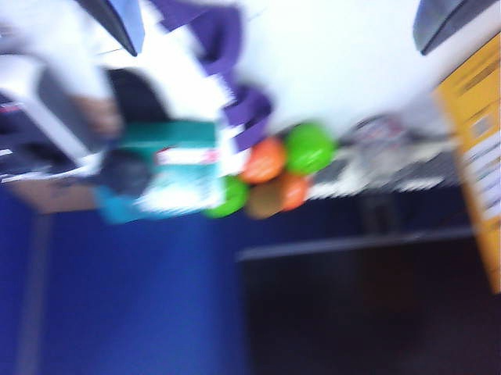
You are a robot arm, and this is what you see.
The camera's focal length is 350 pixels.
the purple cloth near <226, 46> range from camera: 13 in
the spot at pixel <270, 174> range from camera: 22 in
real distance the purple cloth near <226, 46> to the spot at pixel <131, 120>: 6 in
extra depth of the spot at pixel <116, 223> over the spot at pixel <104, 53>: 16 in
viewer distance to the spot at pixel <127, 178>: 16 in
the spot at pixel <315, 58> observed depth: 17 in
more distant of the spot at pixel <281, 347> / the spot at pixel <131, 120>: the spot at pixel <281, 347>
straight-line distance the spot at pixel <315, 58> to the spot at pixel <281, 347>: 17 in
